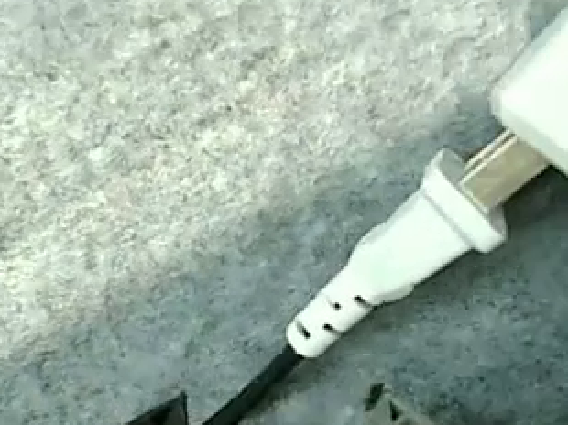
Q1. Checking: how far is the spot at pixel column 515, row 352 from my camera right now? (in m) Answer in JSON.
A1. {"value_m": 0.153}

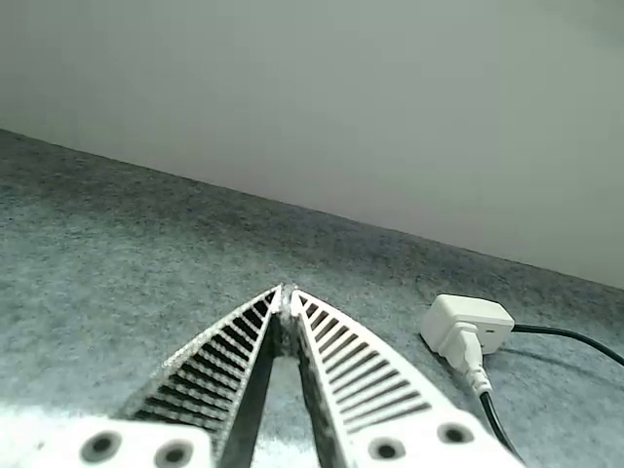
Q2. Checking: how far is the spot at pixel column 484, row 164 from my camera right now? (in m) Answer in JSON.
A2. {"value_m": 0.374}

